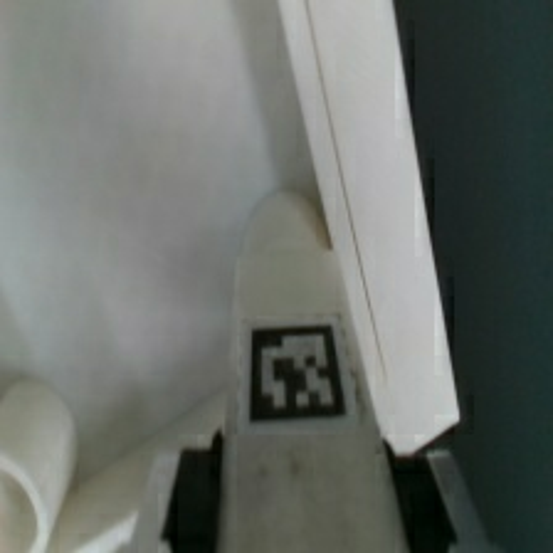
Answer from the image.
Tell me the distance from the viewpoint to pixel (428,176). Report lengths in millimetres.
About 144 millimetres
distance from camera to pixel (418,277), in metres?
About 0.126 metres
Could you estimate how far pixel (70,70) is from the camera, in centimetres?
About 13.4 centimetres
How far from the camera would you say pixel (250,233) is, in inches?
About 5.6 inches
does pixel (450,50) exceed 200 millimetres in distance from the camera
Nope
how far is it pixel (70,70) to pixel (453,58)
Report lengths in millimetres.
About 131 millimetres
